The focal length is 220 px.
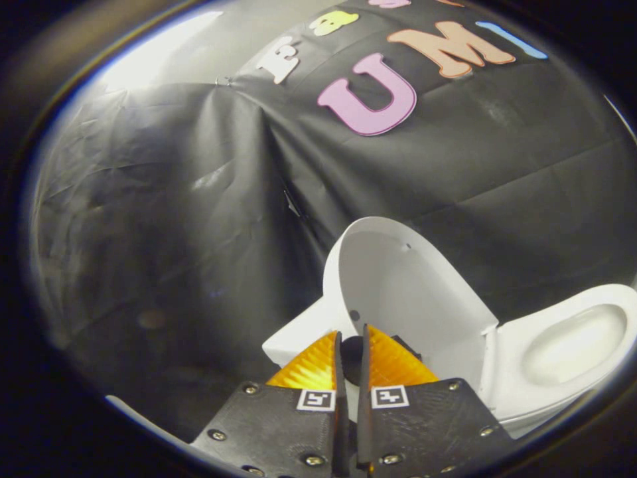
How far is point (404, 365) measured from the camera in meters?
0.084

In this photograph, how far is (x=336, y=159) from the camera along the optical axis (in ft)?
2.297

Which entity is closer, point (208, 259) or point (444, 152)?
point (444, 152)

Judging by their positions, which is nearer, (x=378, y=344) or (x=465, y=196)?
(x=378, y=344)

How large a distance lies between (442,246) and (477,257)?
0.116 metres

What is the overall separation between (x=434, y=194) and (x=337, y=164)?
341 mm

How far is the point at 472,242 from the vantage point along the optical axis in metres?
0.514

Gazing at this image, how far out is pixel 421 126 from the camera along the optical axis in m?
0.495

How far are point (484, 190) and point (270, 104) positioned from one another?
88.0 cm

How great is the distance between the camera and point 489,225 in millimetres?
463

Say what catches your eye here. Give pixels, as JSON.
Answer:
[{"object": "bright pale wall", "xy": [175, 46]}, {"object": "open bowl", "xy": [573, 345]}, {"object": "white toilet lid", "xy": [401, 292]}, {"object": "white tank", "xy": [294, 338]}]

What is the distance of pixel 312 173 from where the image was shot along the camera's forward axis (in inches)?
28.45

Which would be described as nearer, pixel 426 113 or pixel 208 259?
pixel 426 113

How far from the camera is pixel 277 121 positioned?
2.431 ft

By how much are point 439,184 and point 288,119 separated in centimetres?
62.1

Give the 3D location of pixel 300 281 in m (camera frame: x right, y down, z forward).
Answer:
(-0.057, 0.144, 0.642)

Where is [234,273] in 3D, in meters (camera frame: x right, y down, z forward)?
(-0.258, 0.117, 0.621)

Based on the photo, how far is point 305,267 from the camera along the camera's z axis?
0.665 meters
